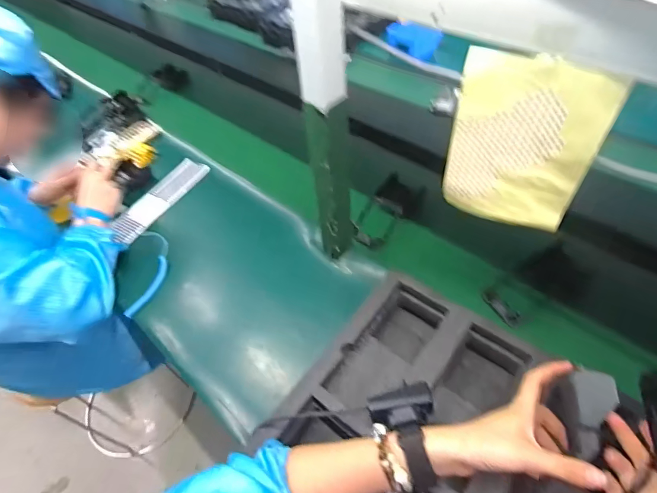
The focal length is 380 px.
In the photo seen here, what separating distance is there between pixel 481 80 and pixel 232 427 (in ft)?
1.723

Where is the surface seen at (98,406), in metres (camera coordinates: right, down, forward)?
(-0.773, 0.538, 1.291)

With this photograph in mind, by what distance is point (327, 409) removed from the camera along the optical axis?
1.552ft

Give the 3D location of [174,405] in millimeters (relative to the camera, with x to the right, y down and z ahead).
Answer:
(-539, 556, 1339)

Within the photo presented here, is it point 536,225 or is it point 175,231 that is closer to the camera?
point 536,225

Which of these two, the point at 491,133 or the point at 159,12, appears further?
the point at 159,12

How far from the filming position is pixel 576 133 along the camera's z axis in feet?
1.089

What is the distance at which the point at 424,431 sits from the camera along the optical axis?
0.390 m

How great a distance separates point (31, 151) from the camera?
125.2 cm

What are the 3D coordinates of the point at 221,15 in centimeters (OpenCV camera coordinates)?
(-42.0, -90.6, 150.4)

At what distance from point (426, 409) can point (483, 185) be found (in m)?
0.254

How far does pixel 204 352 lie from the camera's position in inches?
35.83

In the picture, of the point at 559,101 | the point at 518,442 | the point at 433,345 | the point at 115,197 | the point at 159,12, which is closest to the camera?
the point at 559,101

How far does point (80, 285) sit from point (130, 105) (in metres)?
0.668

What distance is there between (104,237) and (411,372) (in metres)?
0.595

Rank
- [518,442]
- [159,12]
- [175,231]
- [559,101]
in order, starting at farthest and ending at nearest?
[159,12]
[175,231]
[518,442]
[559,101]

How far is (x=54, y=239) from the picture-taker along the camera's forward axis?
2.302ft

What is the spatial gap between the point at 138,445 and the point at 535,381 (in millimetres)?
1266

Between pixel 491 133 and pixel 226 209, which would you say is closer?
pixel 491 133

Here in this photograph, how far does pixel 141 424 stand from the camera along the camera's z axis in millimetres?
1275

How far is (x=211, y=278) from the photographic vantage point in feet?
3.034

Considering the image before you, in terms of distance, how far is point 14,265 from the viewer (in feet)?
1.884

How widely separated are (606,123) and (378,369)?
1.202 ft
